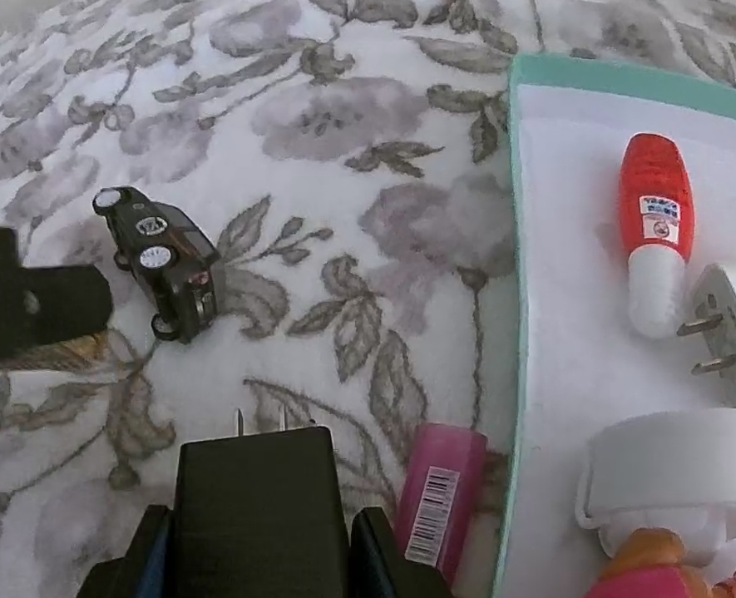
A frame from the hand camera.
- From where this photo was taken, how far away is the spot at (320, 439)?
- 112 millimetres
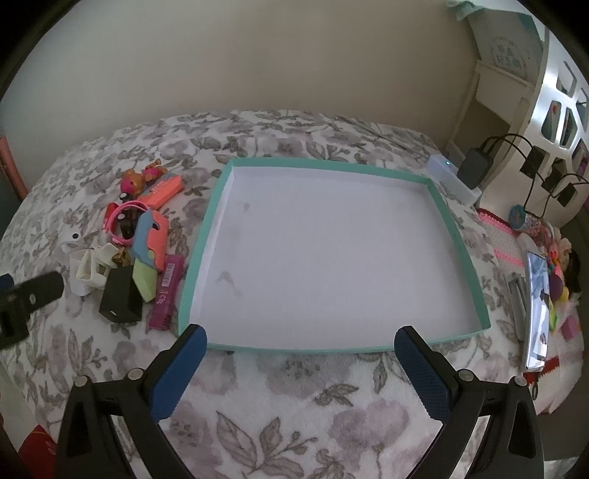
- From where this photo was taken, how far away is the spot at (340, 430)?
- 141 millimetres
